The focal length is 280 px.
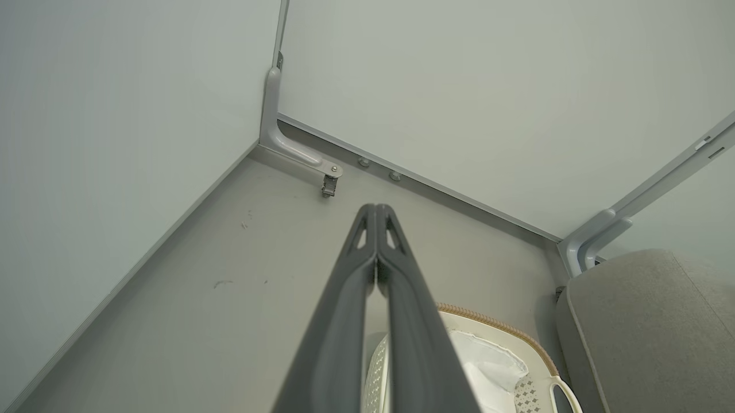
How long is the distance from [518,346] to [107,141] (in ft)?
1.894

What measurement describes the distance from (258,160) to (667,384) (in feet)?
2.677

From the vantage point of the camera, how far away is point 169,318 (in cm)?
38.9

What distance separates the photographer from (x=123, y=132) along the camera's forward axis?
0.815ft

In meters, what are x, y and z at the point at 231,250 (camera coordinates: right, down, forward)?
(-0.237, 0.091, 0.487)

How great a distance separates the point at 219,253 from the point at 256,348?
0.557 feet

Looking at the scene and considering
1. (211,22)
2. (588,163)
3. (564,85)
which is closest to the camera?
(211,22)

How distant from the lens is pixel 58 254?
0.230m

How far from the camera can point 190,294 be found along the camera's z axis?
0.418 meters

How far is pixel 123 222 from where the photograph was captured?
296 mm

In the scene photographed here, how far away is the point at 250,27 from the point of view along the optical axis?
378mm

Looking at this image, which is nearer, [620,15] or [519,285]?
[620,15]

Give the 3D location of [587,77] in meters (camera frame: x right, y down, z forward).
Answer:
(0.419, -0.232, 0.525)

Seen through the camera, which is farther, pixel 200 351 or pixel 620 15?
pixel 620 15

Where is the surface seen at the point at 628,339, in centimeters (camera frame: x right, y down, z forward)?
(43.1, 23.5, 44.6)

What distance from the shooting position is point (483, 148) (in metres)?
0.659

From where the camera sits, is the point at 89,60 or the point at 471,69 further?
the point at 471,69

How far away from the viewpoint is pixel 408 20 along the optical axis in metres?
0.510

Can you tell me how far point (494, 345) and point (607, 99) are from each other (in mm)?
522

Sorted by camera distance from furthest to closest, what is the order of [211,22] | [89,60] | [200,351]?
[200,351] → [211,22] → [89,60]

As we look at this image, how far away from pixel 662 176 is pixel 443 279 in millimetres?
568

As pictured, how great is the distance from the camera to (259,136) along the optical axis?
57.3 centimetres

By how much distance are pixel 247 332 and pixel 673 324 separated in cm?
64.8
